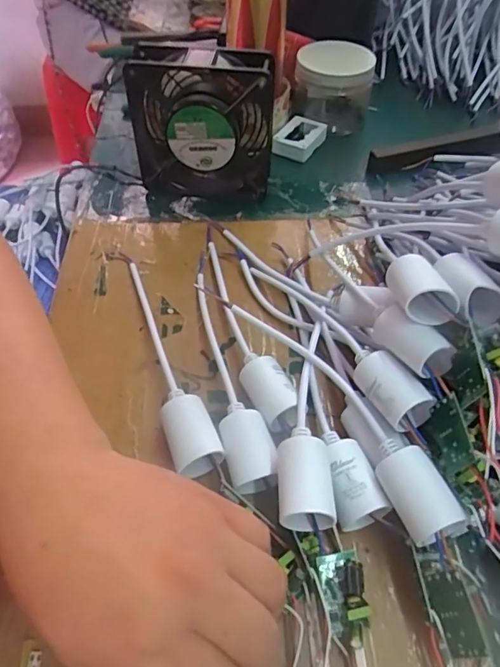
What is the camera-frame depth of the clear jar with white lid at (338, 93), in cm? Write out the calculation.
Opposite edges: (338, 40), (338, 134)
True size across the line of sight ~ 10.3 cm
Size in pixels = 134 - 40 = 94 px
Focal length ~ 490 px
Distance from the camera = focal length * true size / size in pixels = 490 * 10.3 / 94 = 53.7 cm
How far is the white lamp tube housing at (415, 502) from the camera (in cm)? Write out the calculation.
Opposite edges: (401, 447), (452, 536)
True size across the line of sight ~ 5.3 cm
Size in pixels = sqrt((452 - 401)**2 + (536 - 447)**2) = 103 px
Distance from the camera = focal length * true size / size in pixels = 490 * 5.3 / 103 = 25.2 cm
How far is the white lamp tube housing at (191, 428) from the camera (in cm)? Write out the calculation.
Opposite edges: (178, 390), (207, 473)
True size across the line of sight ~ 5.4 cm
Size in pixels = sqrt((207 - 178)**2 + (473 - 390)**2) = 88 px
Distance from the camera = focal length * true size / size in pixels = 490 * 5.4 / 88 = 30.1 cm
